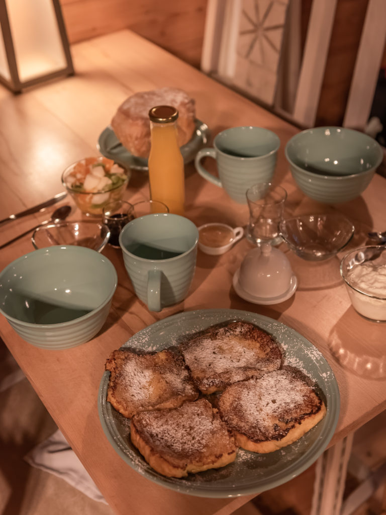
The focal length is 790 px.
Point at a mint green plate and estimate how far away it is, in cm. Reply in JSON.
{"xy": [246, 461], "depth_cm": 86.4}
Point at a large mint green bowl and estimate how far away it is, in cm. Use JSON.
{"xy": [332, 163], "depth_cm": 123.0}
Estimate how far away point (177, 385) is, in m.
0.916
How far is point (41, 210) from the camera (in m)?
1.215
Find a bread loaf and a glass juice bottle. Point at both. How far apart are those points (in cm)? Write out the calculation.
Bread loaf: pixel (140, 121), depth ~ 124.1 cm
Glass juice bottle: pixel (166, 160), depth ~ 109.7 cm
Gap across the image ~ 9.1 cm
Depth gap = 124.1 - 109.7 = 14.4 cm
Distance = sqrt(gap across the image**2 + depth gap**2) = sqrt(9.1**2 + 14.4**2) = 17.0 cm
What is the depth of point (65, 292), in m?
1.024
